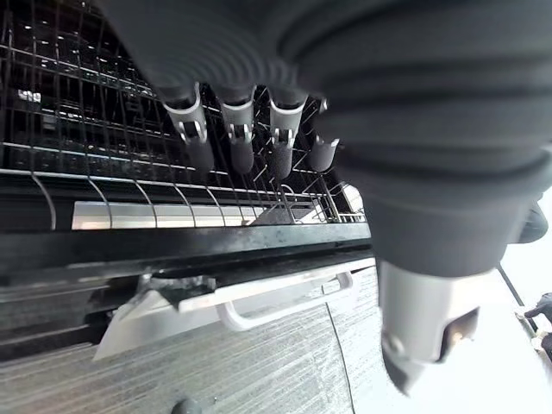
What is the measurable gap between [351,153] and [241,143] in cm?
10.4

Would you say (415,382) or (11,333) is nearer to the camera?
(415,382)

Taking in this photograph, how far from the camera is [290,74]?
2.59 inches

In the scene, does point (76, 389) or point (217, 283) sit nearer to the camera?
point (217, 283)

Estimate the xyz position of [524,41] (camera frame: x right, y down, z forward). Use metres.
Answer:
(0.035, -0.026, 0.037)

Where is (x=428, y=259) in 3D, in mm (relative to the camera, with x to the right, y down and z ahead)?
(32, 8, 58)

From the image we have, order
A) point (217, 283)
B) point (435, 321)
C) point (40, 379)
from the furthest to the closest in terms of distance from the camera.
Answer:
point (40, 379), point (217, 283), point (435, 321)

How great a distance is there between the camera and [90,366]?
518 mm

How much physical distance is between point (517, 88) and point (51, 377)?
27.18 inches

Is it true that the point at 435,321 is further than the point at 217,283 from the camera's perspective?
No

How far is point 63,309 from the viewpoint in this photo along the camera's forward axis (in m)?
0.142

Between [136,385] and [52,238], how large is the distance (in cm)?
58.5

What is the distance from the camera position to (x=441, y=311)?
6.2 centimetres

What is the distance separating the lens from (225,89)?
4.75 inches

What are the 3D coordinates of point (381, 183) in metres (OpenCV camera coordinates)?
(0.021, -0.008, 0.056)

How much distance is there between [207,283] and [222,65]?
10.4 centimetres

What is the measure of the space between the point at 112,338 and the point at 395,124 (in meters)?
0.197

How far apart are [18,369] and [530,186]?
69.2cm

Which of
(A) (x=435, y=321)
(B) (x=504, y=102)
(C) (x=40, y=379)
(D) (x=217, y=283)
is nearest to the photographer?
(B) (x=504, y=102)

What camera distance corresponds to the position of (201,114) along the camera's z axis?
0.437 ft

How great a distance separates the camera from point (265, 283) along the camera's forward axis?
167 millimetres

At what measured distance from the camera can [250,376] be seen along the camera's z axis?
2.282 feet

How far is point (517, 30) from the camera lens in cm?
3.7
